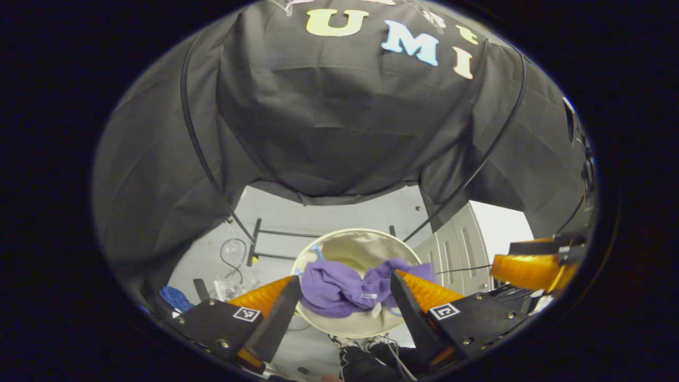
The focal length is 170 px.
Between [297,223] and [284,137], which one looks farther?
[297,223]

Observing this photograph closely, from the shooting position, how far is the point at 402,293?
109mm

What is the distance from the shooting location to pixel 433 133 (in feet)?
2.733

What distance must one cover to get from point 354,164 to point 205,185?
0.881m

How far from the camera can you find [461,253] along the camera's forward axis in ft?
1.700

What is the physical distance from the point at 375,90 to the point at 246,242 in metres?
1.194

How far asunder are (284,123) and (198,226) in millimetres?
901

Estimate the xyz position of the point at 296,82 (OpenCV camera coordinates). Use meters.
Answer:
(-0.210, -0.625, 0.639)

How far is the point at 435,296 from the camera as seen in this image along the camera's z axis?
0.287 ft

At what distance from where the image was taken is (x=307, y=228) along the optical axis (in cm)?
103.8

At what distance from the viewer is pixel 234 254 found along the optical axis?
83.3 cm

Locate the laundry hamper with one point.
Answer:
(357, 246)

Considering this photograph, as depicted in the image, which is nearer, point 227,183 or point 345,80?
point 345,80

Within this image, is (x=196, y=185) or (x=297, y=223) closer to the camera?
(x=196, y=185)

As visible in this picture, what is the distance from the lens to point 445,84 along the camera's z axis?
1.866 ft

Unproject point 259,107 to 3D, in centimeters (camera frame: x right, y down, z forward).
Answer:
(-43.3, -52.9, 72.3)

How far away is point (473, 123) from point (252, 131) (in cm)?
131.6

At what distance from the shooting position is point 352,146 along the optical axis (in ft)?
2.933
